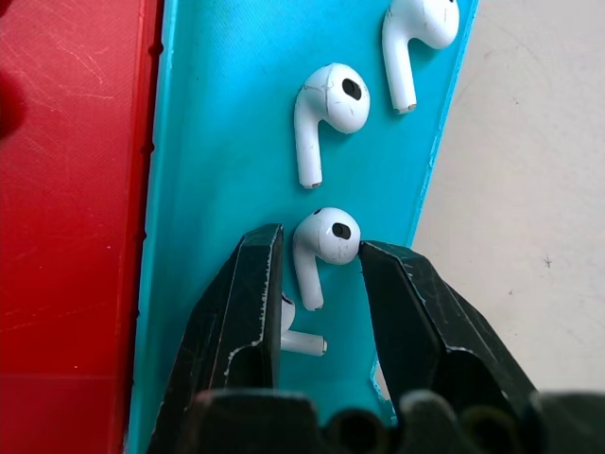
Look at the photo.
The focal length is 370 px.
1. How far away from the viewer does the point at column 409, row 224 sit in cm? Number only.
11.2
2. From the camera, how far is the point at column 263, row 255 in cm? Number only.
7.6
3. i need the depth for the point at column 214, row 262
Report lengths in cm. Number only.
9.4
